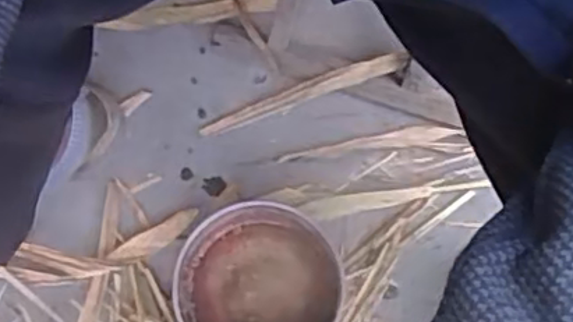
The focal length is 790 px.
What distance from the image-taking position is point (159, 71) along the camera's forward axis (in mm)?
901

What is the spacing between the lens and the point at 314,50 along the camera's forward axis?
91.1cm

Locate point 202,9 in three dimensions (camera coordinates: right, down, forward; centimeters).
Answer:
(-9.8, -17.7, 91.5)

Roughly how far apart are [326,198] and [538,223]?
54.2cm

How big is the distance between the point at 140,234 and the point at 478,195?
0.366 m

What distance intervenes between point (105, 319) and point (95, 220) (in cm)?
10.4

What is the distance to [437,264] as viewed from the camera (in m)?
0.858

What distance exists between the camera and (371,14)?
914 mm

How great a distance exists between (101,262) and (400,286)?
312mm

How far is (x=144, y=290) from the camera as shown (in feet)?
2.659

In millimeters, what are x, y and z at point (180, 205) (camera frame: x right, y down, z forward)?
(-115, 48, 857)

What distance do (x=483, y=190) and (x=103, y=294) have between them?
1.368 ft

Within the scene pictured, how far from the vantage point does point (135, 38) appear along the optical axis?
0.900 meters

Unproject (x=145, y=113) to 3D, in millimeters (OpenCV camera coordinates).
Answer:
(-158, -54, 886)

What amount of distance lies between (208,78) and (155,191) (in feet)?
0.472

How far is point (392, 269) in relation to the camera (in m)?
0.838

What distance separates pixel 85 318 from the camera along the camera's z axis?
0.786 meters

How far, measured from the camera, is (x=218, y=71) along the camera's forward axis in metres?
0.900
